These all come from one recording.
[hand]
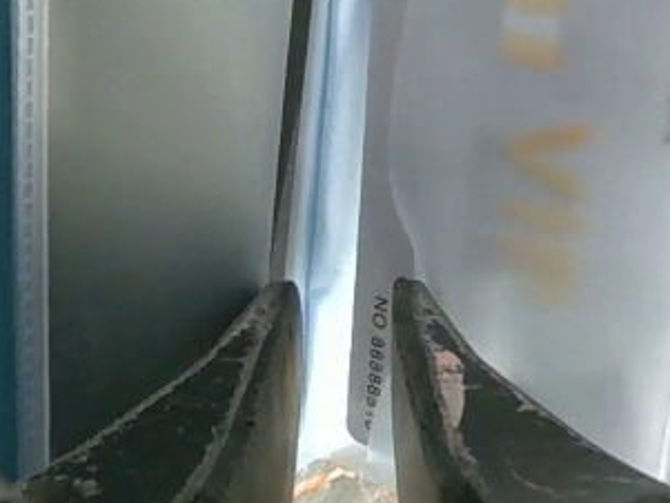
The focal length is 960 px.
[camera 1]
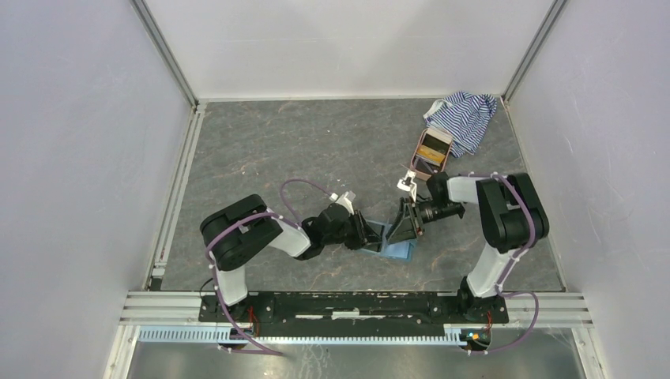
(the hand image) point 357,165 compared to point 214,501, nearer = Point 214,501.
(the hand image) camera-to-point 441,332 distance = 118 mm.
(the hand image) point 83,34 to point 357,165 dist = 56 mm.
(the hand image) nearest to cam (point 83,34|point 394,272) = Point 83,34.
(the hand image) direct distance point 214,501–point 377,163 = 82 mm.
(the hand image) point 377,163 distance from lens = 145 mm.
